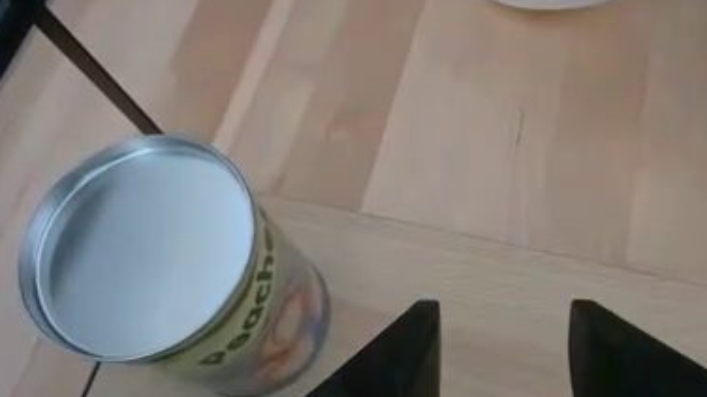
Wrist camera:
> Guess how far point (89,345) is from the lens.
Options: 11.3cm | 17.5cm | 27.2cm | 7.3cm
17.5cm
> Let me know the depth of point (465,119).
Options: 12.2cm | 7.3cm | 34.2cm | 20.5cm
34.2cm
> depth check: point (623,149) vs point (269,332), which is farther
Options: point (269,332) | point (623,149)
point (623,149)
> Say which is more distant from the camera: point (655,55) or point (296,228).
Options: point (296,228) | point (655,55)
point (655,55)
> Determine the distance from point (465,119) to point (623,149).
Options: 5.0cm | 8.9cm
8.9cm
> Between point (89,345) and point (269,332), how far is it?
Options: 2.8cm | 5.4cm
5.4cm
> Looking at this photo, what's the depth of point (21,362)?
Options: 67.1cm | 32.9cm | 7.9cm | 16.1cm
32.9cm
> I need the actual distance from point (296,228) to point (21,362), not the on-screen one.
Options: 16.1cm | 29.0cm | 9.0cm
16.1cm
